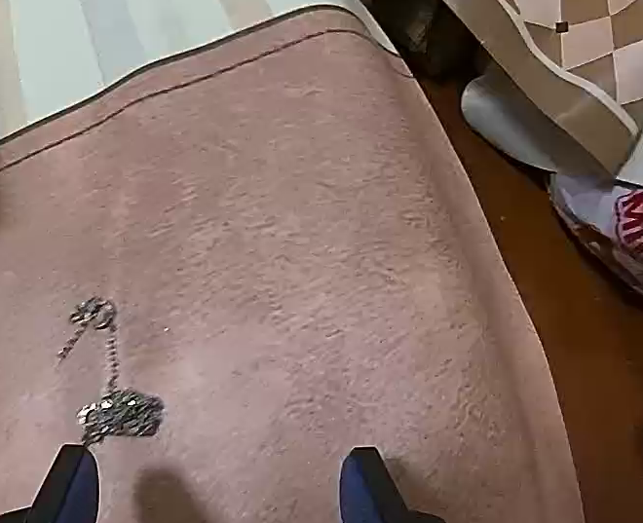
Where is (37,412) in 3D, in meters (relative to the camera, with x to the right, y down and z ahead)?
(-0.074, 0.039, 0.141)

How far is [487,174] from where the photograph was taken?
25.37 inches

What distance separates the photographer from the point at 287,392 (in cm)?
14.2

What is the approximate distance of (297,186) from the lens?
6.30 inches

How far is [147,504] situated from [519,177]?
590 millimetres

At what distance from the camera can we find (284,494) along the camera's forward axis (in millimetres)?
133

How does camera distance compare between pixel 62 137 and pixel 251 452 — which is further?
pixel 62 137

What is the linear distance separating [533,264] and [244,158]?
20.02 inches

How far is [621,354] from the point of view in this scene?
1.876 feet

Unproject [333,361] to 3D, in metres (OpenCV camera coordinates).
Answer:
(0.003, 0.024, 0.144)

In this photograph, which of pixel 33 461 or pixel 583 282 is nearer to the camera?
pixel 33 461

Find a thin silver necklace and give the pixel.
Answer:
(114, 395)

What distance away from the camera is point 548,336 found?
58.2 cm

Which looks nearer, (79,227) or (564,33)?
(79,227)

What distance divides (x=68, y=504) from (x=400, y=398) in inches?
3.17

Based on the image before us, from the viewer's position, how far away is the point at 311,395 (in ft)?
0.464

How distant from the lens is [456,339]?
5.72 inches

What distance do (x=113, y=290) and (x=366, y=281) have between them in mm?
66
